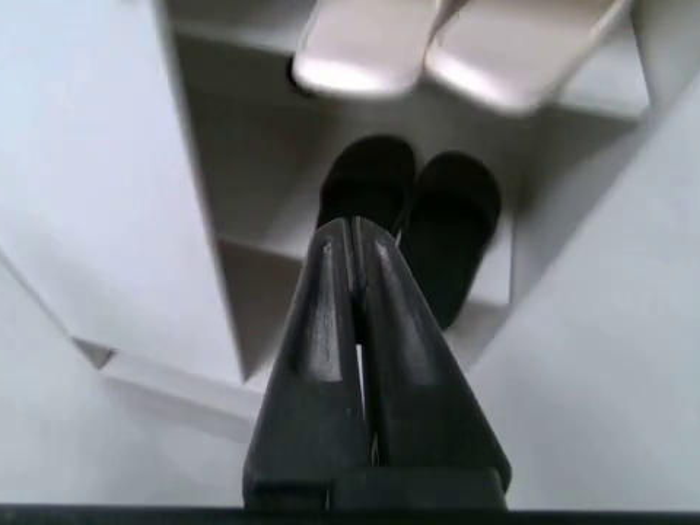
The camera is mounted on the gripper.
What's the depth of point (x=235, y=483) in this frame, in cm? Return JSON.
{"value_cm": 66.7}
Along the viewing direction, how far away is point (x=110, y=365), in cm? Return JSON.
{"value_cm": 73.6}
I'd like the distance from the camera to point (x=32, y=496). (Unit: cm) Return JSON.
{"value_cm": 64.3}
What's the camera depth reading for point (x=582, y=124), in cm? Return JSON.
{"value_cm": 40.4}
Guess how far point (x=486, y=188) is from the lens. (Unit: cm) Return JSON.
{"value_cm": 49.6}
What distance is point (x=464, y=183) from the camera at, in cm? Return JSON.
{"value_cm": 49.6}
Give the depth of point (x=18, y=495) relative to the camera. (Unit: cm) Return JSON.
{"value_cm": 64.6}
Roughly how far is point (x=464, y=183) from point (x=582, y=124) in the actual scene, in cm? Return JSON.
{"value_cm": 12.3}
